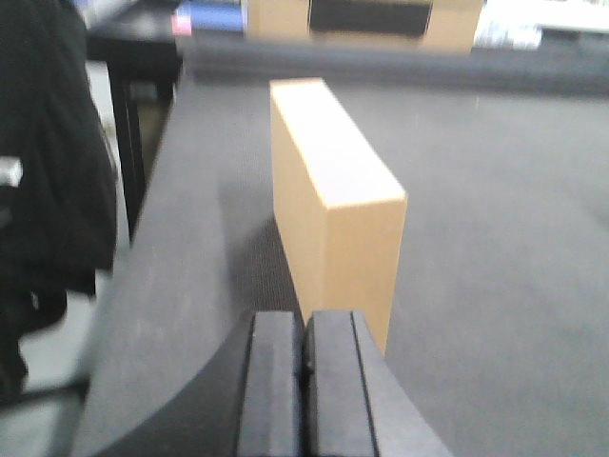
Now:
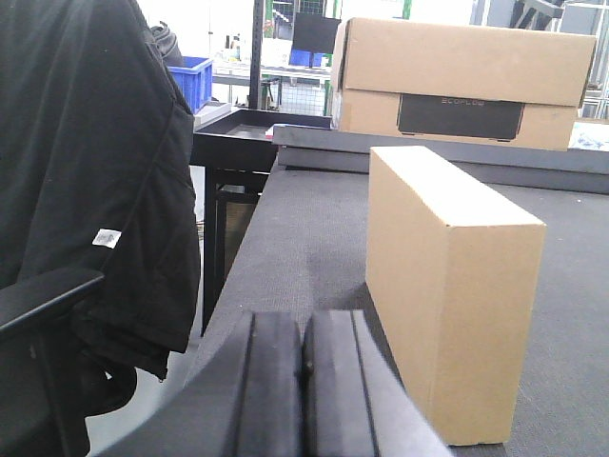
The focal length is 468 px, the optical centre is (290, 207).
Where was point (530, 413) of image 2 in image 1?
[404, 329]
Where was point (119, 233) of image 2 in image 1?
[20, 170]
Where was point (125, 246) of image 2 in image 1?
[29, 179]
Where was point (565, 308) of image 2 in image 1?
[446, 223]
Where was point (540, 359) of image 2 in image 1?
[419, 277]
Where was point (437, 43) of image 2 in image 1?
out of view
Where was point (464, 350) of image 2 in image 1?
[344, 300]
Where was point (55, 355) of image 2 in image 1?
out of view
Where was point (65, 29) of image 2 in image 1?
out of view
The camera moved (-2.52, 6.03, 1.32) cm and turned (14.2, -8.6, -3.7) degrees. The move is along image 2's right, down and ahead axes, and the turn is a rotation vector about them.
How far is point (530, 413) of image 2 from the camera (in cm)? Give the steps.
Match in image 1: (404, 329)
Lens distortion: small
With the camera's turn undone = (404, 329) rotated by (-14.2, 8.6, 3.7) degrees = (486, 486)
Disparity in y = 486 − 413 = 73 px
Pixels from centre = 486 − 207 = 279 px
Depth = (focal length × move down − pixels from centre × move ahead) / disparity = (468 × 6.03 − 279 × 1.32) / 73 = (2822.04 − 368.28) / 73 = 2453.76 / 73 = 33.6 cm
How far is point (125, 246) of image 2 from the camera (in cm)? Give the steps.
Match in image 1: (29, 179)
Lens distortion: small
With the camera's turn undone = (29, 179) rotated by (-14.2, 8.6, 3.7) degrees = (111, 280)
Disparity in y = 280 − 246 = 34 px
Pixels from centre = 280 − 207 = 73 px
Depth = (focal length × move down − pixels from centre × move ahead) / disparity = (468 × 6.03 − 73 × 1.32) / 34 = (2822.04 − 96.36) / 34 = 2725.68 / 34 = 80.2 cm
